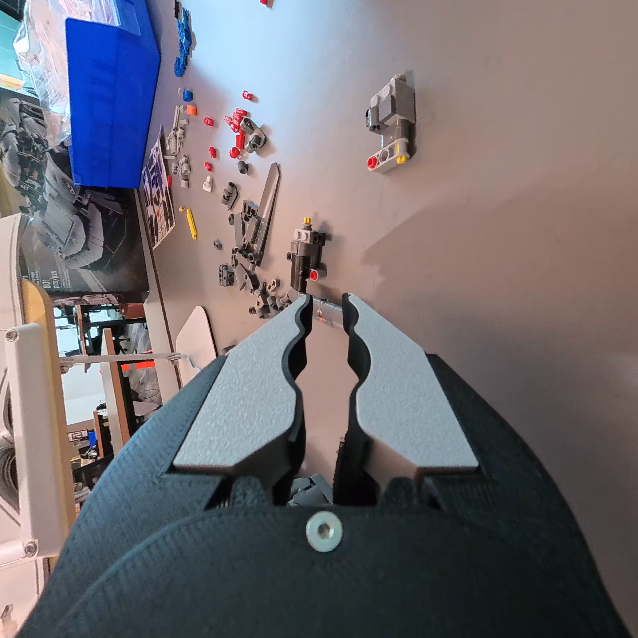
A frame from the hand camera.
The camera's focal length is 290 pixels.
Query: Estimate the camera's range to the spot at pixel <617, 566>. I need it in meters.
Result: Approximately 0.097 meters.
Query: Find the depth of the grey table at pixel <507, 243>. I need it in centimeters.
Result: Approximately 11.8 centimeters.
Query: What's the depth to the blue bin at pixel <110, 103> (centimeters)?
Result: Approximately 45.7 centimeters.
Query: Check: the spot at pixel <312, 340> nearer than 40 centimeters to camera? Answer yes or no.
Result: Yes.
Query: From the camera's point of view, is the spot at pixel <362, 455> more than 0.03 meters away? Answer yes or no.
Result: Yes.
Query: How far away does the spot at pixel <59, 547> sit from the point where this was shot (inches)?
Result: Approximately 10.2 inches.
